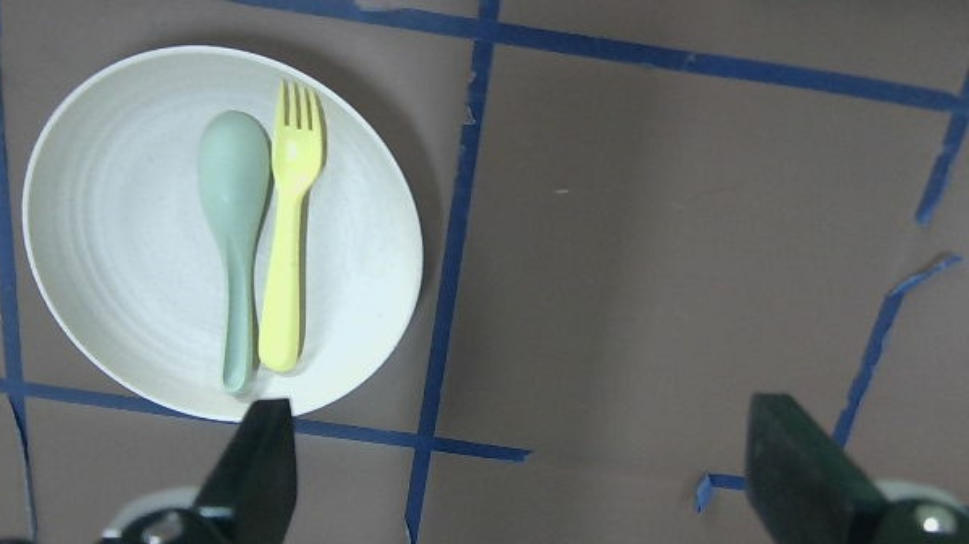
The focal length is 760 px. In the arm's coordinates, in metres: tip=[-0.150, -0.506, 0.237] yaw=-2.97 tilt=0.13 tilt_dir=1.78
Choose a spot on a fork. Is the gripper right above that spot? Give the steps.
Fork: at (298, 140)
Spot straight below the gripper: (494, 155)
Error right in the image ≈ -0.096 m
Error up in the image ≈ 0.012 m
Image right, in the arm's axes = (cos(yaw), sin(yaw)) = (cos(-2.97), sin(-2.97)) = (-0.985, -0.171)
Image up, in the arm's axes = (-sin(yaw), cos(yaw)) = (0.171, -0.985)
Move = error right · image right + error up · image up = -0.096 · (-0.985, -0.171) + 0.012 · (0.171, -0.985) = (0.097, 0.005) m
Goal = tip + move = (-0.150, -0.506) + (0.097, 0.005) = (-0.053, -0.501) m
Length of the move = √(0.097² + 0.005²) = 0.097 m
Lined up (within 0.02 m)? 0.097 ≥ 0.02, so no
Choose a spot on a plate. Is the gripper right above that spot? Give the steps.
Plate: at (122, 253)
Spot straight below the gripper: (494, 155)
Error right in the image ≈ -0.196 m
Error up in the image ≈ -0.049 m
Image right, in the arm's axes = (cos(yaw), sin(yaw)) = (cos(-2.97), sin(-2.97)) = (-0.985, -0.171)
Image up, in the arm's axes = (-sin(yaw), cos(yaw)) = (0.171, -0.985)
Move = error right · image right + error up · image up = -0.196 · (-0.985, -0.171) + (-0.049) · (0.171, -0.985) = (0.185, 0.082) m
Goal = tip + move = (-0.150, -0.506) + (0.185, 0.082) = (0.035, -0.424) m
Length of the move = √(0.185² + 0.082²) = 0.202 m
Lined up (within 0.02 m)? 0.202 ≥ 0.02, so no
